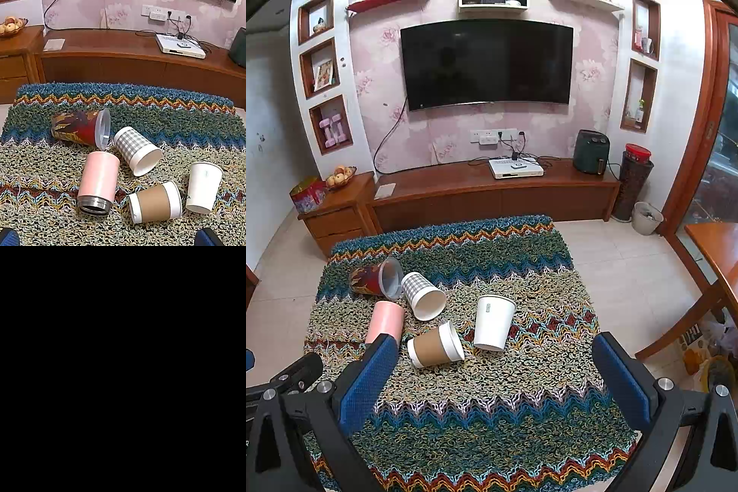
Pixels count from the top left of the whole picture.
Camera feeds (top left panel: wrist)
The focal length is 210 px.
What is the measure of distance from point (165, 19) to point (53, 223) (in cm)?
162.7

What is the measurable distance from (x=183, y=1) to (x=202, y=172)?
1509 mm

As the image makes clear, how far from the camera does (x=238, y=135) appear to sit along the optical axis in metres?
0.543

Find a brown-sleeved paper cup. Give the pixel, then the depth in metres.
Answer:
(155, 203), 0.334 metres

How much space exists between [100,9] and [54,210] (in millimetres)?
1523

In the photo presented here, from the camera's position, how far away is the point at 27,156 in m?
0.432

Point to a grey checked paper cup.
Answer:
(137, 150)

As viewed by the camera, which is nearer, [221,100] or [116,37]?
[221,100]

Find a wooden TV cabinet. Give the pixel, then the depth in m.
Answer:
(139, 63), 1.389 m

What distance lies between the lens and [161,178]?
431 mm

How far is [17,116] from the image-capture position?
507 millimetres

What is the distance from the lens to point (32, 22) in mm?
1374

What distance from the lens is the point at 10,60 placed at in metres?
1.174

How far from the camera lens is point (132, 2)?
1431 millimetres

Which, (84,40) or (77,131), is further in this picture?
(84,40)

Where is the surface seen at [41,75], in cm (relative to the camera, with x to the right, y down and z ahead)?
(-56.4, -35.9, 140.4)

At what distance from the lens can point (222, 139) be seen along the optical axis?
20.74 inches

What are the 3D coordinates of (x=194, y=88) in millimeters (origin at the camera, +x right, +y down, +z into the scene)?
(543, -284, 1549)

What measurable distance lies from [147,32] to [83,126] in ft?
4.692

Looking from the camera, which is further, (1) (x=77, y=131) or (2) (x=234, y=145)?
(2) (x=234, y=145)

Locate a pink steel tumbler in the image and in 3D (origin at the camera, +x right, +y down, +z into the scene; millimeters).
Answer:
(98, 184), at (-41, 103, 346)

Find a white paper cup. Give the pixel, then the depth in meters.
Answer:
(203, 187), 0.364 meters

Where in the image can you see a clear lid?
[103,129]
